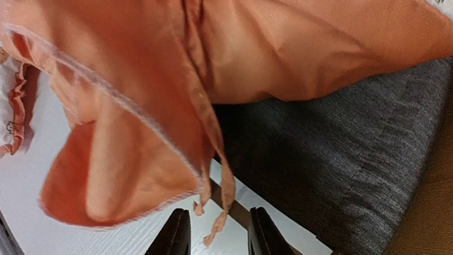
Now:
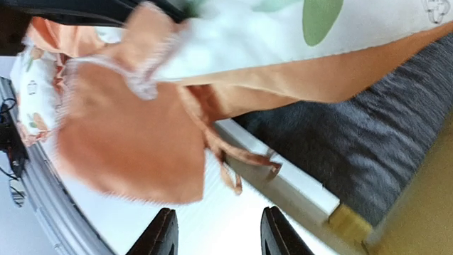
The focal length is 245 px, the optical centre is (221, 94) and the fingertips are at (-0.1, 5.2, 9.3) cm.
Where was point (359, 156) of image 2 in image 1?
[353, 205]
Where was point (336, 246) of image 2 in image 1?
out of view
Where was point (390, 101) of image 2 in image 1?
[380, 155]
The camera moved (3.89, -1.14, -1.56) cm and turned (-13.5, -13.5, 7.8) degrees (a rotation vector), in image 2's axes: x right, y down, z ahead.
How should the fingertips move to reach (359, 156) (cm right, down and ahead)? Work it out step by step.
Match in image 1: (353, 205)
Lens distortion: too large to triangulate
Depth ≈ 14.4 cm
Right of the camera ≈ 9.4 cm
Down from the camera ≈ 4.2 cm
From the fingertips = (right, down, depth) - fingertips = (9.4, 4.2, 14.4) - (-0.1, 5.2, 9.3) = (9.5, -1.0, 5.1) cm
If I closed now, would that point be between the fingertips? no
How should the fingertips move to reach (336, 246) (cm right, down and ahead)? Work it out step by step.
Match in image 1: out of view, so can't triangulate
Depth ≈ 11.8 cm
Right of the camera ≈ 7.0 cm
Down from the camera ≈ 9.3 cm
From the fingertips = (right, down, depth) - fingertips = (7.0, 9.3, 11.8) - (-0.1, 5.2, 9.3) = (7.1, 4.1, 2.5) cm
If I closed now, would that point be between the fingertips? no
